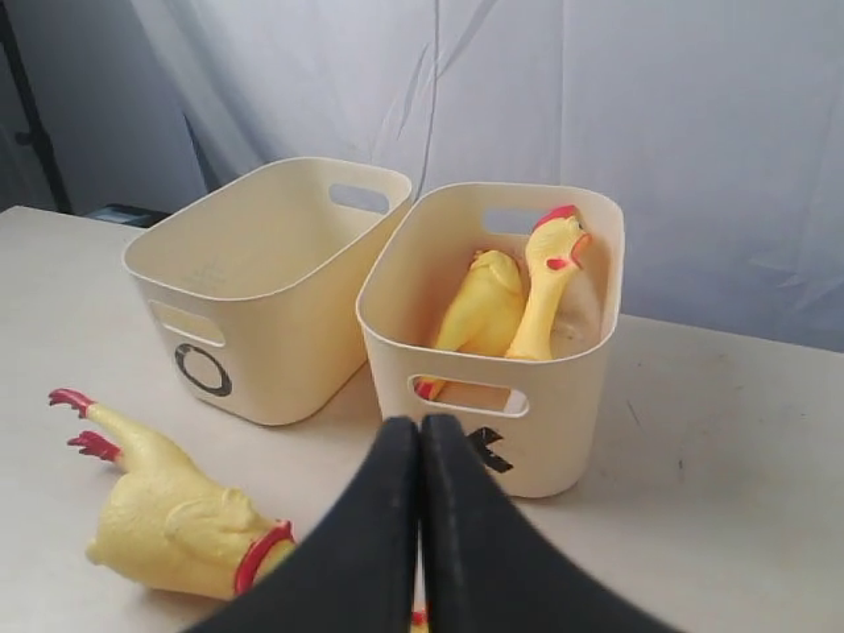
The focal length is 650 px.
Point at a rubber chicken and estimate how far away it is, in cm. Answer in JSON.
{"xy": [484, 313], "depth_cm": 54.9}
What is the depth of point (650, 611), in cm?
40.4
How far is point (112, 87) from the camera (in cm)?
114.5
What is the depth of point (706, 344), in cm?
61.9
